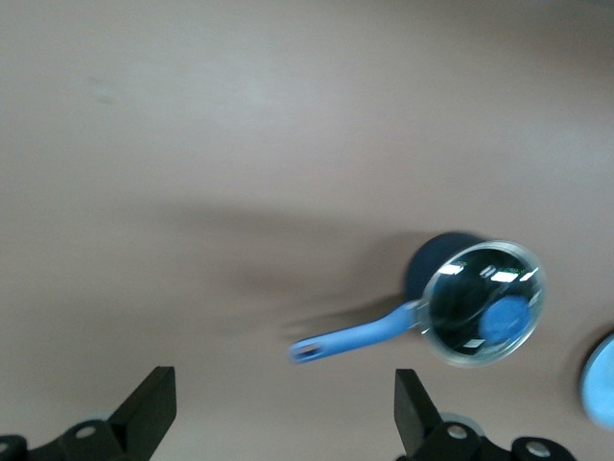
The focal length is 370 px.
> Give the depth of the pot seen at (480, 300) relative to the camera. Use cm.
46.4 cm
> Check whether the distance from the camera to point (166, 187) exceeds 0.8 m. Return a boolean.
false
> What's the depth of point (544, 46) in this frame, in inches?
19.7 in
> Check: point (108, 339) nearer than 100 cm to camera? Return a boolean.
true
